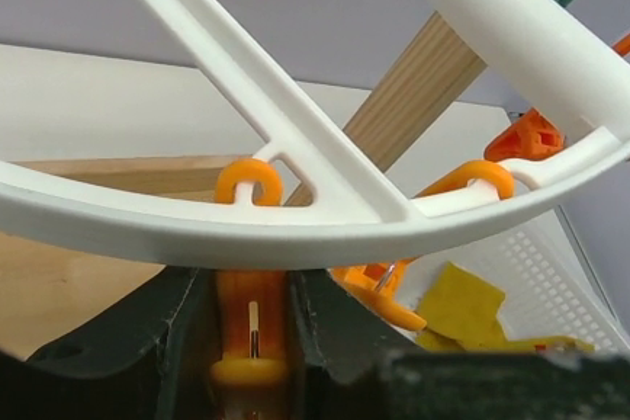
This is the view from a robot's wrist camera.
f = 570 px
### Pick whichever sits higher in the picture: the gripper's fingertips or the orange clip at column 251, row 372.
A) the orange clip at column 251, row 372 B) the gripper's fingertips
B

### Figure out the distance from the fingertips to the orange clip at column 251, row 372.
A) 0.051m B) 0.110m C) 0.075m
B

